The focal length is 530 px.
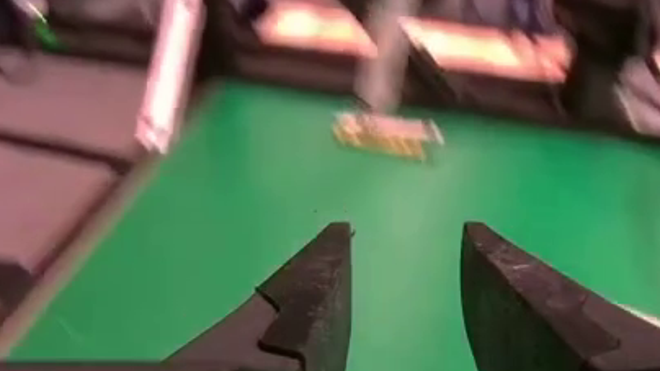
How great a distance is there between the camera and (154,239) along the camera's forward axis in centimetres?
38.9

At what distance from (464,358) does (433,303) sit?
0.136 feet

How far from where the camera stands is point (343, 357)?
0.304 feet

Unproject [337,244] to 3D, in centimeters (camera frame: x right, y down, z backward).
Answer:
(0.1, 1.0, -9.4)

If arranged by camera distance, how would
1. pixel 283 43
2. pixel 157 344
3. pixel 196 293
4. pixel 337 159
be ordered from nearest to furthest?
pixel 157 344 → pixel 196 293 → pixel 337 159 → pixel 283 43

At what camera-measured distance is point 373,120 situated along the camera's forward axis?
0.491m

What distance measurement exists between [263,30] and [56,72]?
232 millimetres

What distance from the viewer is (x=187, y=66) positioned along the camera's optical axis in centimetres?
49.3

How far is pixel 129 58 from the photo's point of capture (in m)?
0.569

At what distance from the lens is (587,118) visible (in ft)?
1.540

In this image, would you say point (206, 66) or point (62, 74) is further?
point (62, 74)

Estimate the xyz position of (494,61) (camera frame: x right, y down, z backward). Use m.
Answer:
(0.177, -0.133, -0.555)

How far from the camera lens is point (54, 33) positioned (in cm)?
60.6

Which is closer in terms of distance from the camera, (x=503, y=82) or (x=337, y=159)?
(x=337, y=159)

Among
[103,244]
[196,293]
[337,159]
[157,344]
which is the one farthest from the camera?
[337,159]

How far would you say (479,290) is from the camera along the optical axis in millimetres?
91

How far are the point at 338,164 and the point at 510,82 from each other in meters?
0.199

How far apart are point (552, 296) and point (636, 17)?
40.6 cm

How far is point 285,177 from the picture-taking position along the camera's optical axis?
0.438 m

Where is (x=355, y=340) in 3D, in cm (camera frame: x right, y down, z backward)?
(1.6, 9.3, -32.3)

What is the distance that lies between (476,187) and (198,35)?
0.290 m

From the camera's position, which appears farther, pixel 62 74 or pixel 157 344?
pixel 62 74

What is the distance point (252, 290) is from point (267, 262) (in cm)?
2.5
